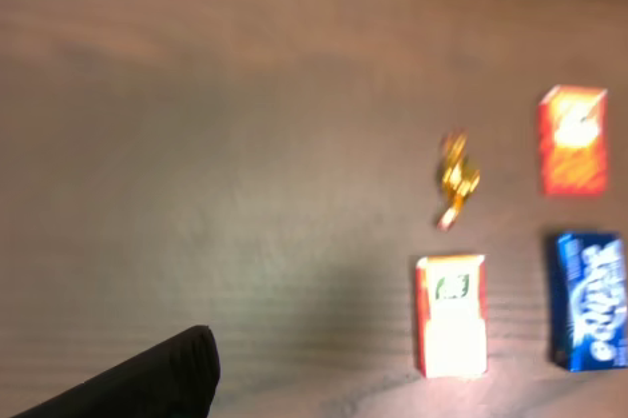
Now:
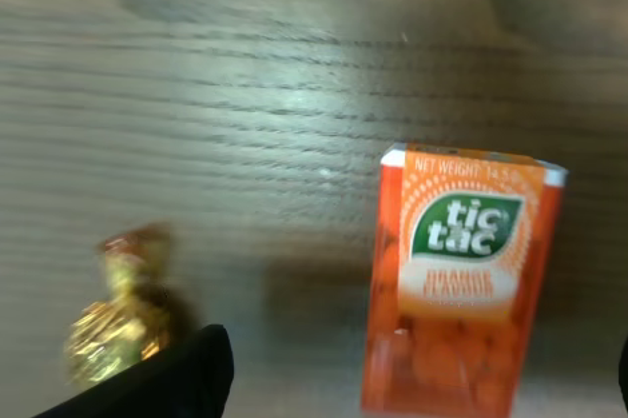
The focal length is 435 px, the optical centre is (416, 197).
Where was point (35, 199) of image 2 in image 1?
[409, 128]
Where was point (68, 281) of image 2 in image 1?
[420, 160]
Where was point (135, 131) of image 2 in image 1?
[446, 101]
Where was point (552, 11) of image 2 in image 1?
[576, 58]
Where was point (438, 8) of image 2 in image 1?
[541, 59]
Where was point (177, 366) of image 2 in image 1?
on the gripper
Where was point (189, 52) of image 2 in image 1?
[464, 75]
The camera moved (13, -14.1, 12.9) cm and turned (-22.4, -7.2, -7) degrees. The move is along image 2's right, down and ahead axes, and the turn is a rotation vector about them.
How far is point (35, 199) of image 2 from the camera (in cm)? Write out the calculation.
Same point in image 1: (409, 128)
Lens distortion: small
Without the rotation = (409, 128) rotated by (22.4, 7.2, 7) degrees = (489, -67)
Parallax in x = 489 - 35 = 454 px
Pixels from centre = 489 - 416 = 73 px
Depth = (focal length * move right - pixels from centre * move ahead) / parallax = (435 * 13 - 73 * 12.9) / 454 = (5655 - 941.7) / 454 = 4713.3 / 454 = 10.4 cm
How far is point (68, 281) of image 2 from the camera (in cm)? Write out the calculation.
Same point in image 1: (420, 160)
Lens distortion: small
Without the rotation = (420, 160) rotated by (22.4, 7.2, 7) degrees = (496, -24)
Parallax in x = 496 - 68 = 428 px
Pixels from centre = 496 - 416 = 80 px
Depth = (focal length * move right - pixels from centre * move ahead) / parallax = (435 * 13 - 80 * 12.9) / 428 = (5655 - 1032) / 428 = 4623 / 428 = 10.8 cm
